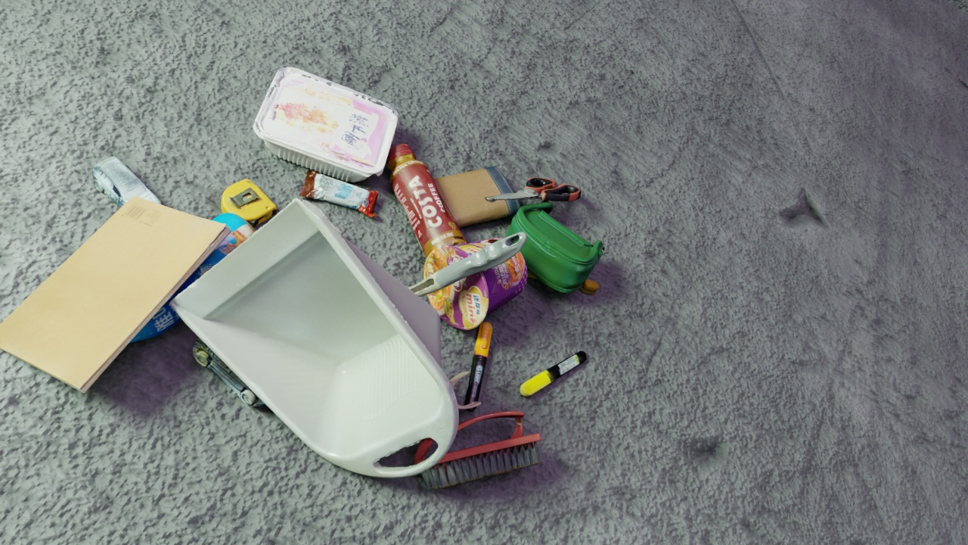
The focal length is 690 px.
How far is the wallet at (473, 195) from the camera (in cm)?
100.4
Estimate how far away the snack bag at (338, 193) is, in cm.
92.2
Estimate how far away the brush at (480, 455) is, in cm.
79.0
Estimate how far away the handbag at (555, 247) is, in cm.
97.9
